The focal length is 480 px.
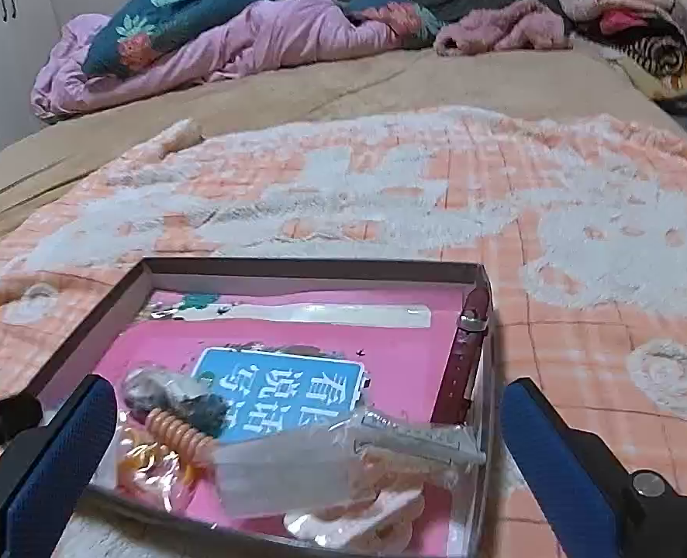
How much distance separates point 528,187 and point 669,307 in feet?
0.808

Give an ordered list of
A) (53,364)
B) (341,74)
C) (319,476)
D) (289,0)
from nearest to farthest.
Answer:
1. (319,476)
2. (53,364)
3. (341,74)
4. (289,0)

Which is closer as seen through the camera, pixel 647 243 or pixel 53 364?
pixel 53 364

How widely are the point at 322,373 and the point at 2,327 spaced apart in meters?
0.360

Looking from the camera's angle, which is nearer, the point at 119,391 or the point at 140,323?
the point at 119,391

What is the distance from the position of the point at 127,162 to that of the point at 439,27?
1143 millimetres

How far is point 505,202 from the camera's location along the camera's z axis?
499mm

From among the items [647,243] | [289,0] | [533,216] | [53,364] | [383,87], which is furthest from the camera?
[289,0]

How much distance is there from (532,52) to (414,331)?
1.202 meters

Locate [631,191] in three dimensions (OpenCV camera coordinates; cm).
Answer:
(34.1, -9.6, 48.0)

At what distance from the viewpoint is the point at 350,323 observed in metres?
0.364

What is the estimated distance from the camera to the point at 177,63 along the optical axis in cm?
140.1

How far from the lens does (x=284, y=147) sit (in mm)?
730

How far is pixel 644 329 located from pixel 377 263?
0.713ft

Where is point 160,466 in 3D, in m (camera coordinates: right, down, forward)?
(-0.108, 0.115, 0.256)

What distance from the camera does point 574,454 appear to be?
8.1 cm

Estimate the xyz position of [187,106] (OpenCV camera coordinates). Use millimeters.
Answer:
(-429, -476, 1207)

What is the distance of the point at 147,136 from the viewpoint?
1.008m

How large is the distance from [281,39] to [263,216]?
3.559 feet

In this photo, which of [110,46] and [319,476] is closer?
[319,476]

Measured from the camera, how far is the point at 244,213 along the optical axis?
0.543 m

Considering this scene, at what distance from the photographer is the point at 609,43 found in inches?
50.39

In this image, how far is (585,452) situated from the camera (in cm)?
8.1
